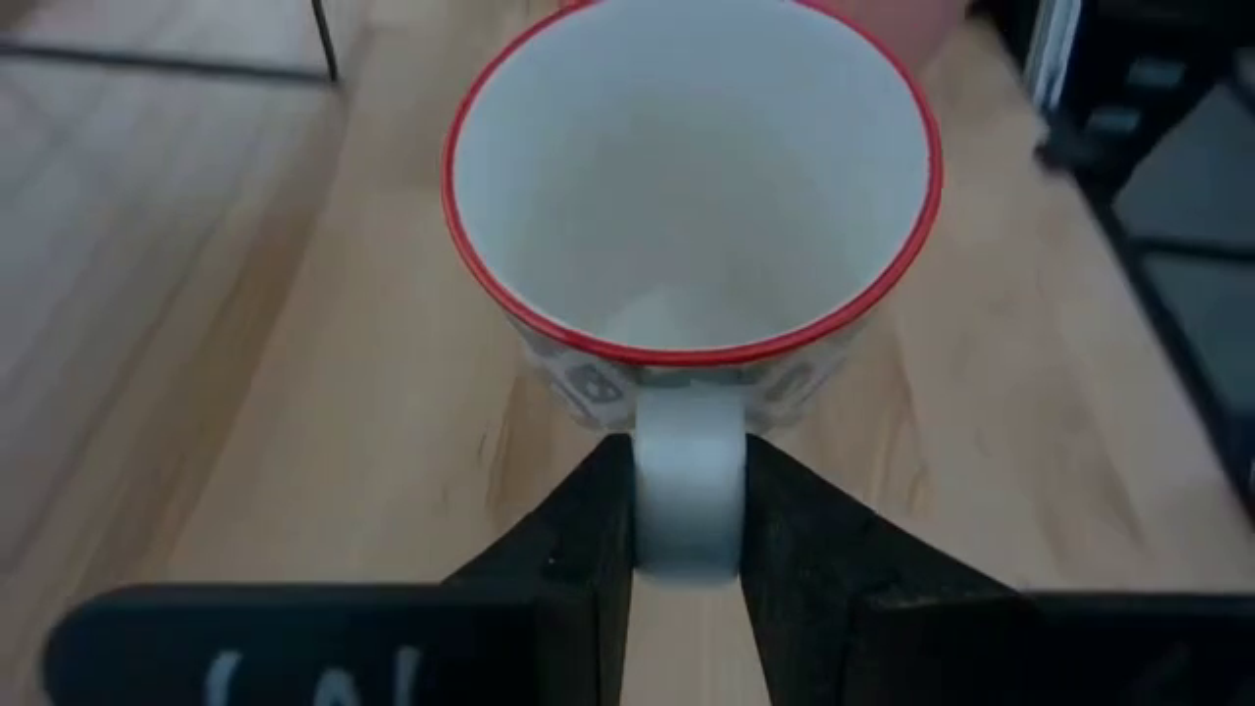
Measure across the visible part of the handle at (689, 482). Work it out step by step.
Physical size ≈ 2.9 cm
Endpoints: (689, 387), (689, 579)
Apparent size = 579 − 387 = 192 px
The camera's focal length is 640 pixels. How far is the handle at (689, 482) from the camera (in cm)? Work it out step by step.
Depth = focal length × physical size / apparent size = 640 × 2.9 / 192 = 9.7 cm
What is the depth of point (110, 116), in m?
0.34
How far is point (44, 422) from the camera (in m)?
0.25
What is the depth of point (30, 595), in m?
0.21
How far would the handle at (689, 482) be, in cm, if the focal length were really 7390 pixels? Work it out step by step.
Depth = focal length × physical size / apparent size = 7390 × 2.9 / 192 = 111.6 cm
